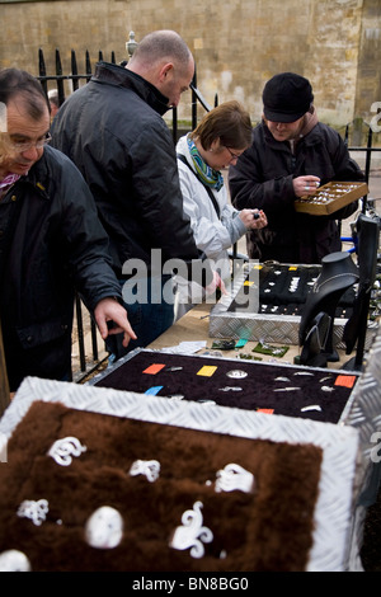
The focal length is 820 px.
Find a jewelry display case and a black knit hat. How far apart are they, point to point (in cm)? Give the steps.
Jewelry display case: pixel (330, 198), depth ≈ 318.4 cm
Black knit hat: pixel (286, 97), depth ≈ 313.2 cm
Gap across the image ≈ 42.0 cm
Depth gap = 318.4 − 313.2 = 5.2 cm
Distance = √(gap across the image² + depth gap²) = √(42.0² + 5.2²) = 42.3 cm
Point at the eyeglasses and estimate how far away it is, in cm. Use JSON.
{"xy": [29, 145], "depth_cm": 215.3}
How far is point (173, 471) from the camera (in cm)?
160.6
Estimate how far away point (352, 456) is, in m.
1.556
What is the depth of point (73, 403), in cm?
171.8
